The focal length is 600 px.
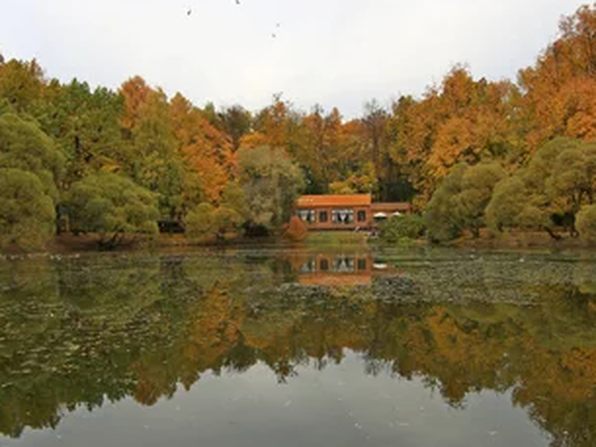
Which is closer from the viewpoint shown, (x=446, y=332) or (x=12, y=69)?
(x=446, y=332)

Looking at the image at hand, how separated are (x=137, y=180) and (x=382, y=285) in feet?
130

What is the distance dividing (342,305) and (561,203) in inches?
1423

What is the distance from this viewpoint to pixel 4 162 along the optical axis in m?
46.6

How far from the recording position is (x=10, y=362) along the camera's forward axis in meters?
11.9

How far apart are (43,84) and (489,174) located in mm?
50744

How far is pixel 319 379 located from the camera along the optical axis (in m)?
11.0

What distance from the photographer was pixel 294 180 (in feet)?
207

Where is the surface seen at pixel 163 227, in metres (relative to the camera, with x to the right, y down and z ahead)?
(-14.53, 0.57, 64.95)

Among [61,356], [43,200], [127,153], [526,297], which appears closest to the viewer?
[61,356]

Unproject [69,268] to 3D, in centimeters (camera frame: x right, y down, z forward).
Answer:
(-1362, 275, 3565)

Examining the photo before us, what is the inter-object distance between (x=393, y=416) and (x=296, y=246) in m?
52.1

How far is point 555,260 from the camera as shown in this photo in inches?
1446

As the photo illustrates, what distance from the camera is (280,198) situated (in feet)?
205

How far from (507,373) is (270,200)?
51.0 m

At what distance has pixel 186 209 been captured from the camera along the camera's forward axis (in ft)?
205

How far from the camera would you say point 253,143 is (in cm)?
7792

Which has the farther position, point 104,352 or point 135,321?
point 135,321

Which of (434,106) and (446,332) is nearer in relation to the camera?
(446,332)

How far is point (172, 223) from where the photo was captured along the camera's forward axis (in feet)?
212

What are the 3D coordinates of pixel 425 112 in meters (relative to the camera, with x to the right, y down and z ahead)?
(15.34, -13.20, 74.00)

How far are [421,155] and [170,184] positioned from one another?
3113 centimetres

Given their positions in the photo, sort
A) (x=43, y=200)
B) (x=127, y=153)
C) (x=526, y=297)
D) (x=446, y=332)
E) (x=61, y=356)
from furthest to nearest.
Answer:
(x=127, y=153) > (x=43, y=200) > (x=526, y=297) > (x=446, y=332) > (x=61, y=356)
